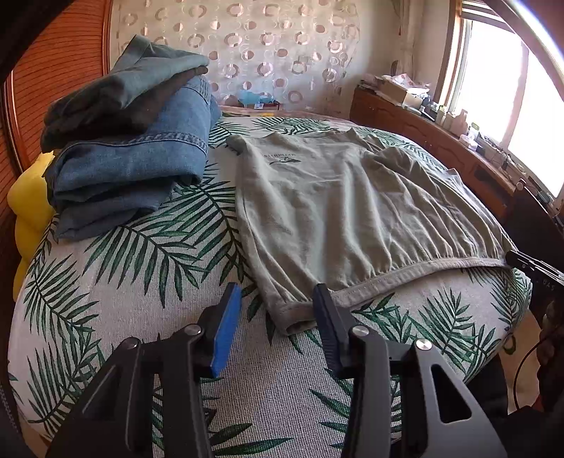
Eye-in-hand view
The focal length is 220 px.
Input: Work out whether the leaf-print bedspread at [141, 282] or the grey-green pants at [345, 218] is the more distant one.
Output: the grey-green pants
Input: The spot at pixel [442, 176] — depth? I need it in centimetres.
Output: roughly 29.7 centimetres
Input: Depth ordering question: the spot at pixel [235, 220] in front of the spot at pixel [148, 250] relative to the camera?
Output: no
